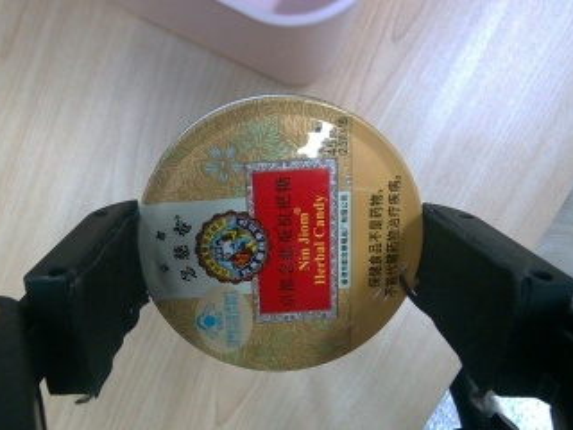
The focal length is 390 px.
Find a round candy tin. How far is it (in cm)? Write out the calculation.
Pixel: (280, 224)
Endpoints: (140, 232), (421, 232)
Apparent span = 421 - 140 = 281 px
Actual span: about 6.7 cm
Distance from the camera = focal length * actual span / apparent span = 390 * 6.7 / 281 = 9.3 cm
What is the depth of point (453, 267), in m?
0.082
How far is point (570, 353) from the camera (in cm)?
6.4
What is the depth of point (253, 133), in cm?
8.5
